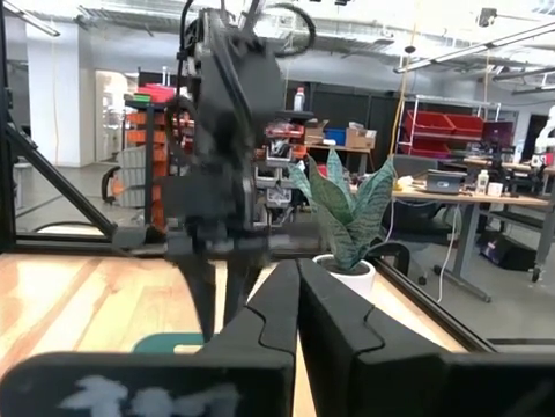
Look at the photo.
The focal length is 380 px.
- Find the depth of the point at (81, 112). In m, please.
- 4.97 m
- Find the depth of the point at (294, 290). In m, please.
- 0.08 m
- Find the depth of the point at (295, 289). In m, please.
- 0.08 m
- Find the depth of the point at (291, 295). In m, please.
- 0.08 m
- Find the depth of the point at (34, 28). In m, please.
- 4.72 m
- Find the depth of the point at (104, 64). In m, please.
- 4.92 m
